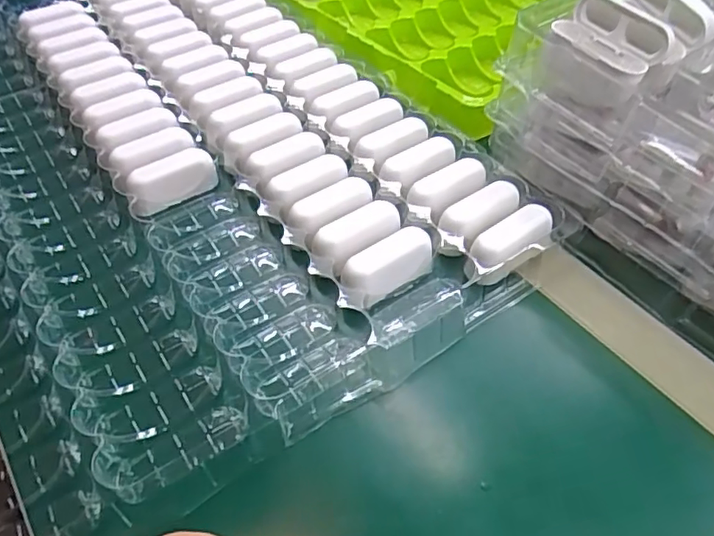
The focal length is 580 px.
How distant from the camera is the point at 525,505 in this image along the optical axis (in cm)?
41.3

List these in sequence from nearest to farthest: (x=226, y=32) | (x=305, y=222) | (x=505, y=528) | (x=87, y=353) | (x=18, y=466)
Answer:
(x=18, y=466)
(x=87, y=353)
(x=305, y=222)
(x=505, y=528)
(x=226, y=32)

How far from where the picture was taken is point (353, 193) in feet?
1.24

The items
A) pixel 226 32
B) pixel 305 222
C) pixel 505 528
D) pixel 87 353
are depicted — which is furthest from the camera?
pixel 226 32

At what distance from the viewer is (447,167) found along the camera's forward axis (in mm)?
393

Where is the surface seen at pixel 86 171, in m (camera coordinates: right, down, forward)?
(-0.202, -0.072, 0.431)

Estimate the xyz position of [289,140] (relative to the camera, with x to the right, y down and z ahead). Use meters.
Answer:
(-0.048, -0.091, 0.414)

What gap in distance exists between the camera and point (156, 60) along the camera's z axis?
48.2 cm

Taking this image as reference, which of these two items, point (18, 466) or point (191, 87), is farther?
point (191, 87)

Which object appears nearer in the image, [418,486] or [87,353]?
[87,353]

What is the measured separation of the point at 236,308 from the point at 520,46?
240mm

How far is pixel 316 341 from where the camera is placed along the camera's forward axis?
33.4cm

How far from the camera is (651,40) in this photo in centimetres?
32.5

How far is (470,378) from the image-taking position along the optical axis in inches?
15.47

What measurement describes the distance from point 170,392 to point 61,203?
7.41 inches

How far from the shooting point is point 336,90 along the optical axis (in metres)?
0.45

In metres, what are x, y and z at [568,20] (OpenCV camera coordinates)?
(0.133, -0.155, 0.362)

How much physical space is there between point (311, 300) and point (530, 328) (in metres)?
0.14

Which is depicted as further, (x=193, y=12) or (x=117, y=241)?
(x=193, y=12)

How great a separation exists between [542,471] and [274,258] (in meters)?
0.24

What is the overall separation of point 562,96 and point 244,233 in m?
0.23

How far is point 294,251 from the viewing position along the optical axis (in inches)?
14.94

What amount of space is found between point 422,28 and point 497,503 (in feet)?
1.43
